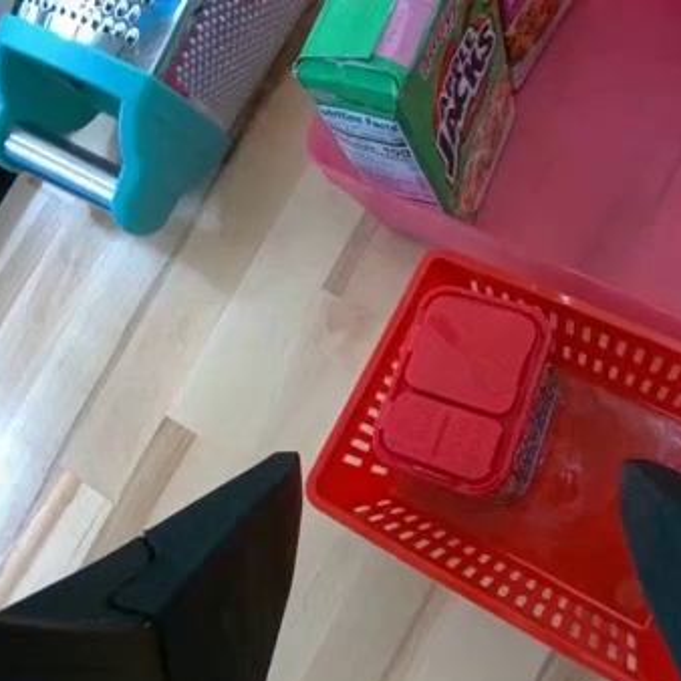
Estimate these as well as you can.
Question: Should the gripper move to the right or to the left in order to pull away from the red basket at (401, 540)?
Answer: Right.

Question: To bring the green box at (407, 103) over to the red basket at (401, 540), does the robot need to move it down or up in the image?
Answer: Down.

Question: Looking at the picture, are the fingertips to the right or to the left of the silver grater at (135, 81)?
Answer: Right.

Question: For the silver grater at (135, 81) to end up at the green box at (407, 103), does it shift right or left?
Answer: Right.

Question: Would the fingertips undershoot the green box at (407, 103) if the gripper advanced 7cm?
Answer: Yes.

